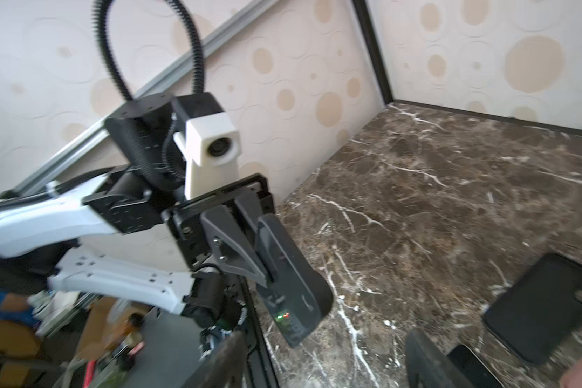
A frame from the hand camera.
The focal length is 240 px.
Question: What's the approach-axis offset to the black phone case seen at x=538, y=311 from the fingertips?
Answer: 161 mm

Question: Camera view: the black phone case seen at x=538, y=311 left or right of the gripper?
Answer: right

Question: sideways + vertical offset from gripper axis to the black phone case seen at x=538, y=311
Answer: right: 293 mm, down: 174 mm

